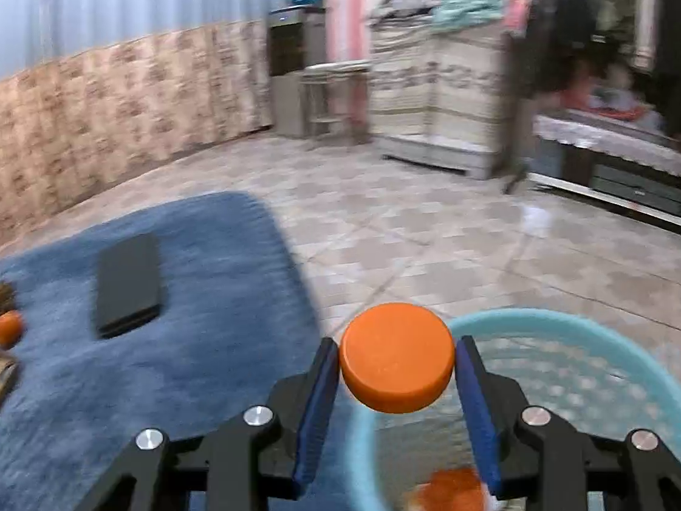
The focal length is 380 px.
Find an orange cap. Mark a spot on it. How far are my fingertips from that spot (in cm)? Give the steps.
Where the fingertips would meet: pixel (399, 350), depth ~ 12.9 cm
Orange cap: pixel (395, 365), depth ~ 10.7 cm
Forward = object depth - fingertip depth = 10.7 - 12.9 = -2.2 cm
Right of the fingertips ~ -0.1 cm
Down from the fingertips ~ -0.2 cm
Straight-line distance = sqrt(forward**2 + right**2 + down**2) = sqrt((-2.2)**2 + (-0.1)**2 + (-0.2)**2) = 2.2 cm
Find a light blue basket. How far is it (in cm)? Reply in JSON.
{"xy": [667, 397], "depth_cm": 21.5}
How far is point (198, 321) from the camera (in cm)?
28.0
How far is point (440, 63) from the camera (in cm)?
174.0
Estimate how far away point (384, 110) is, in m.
2.048
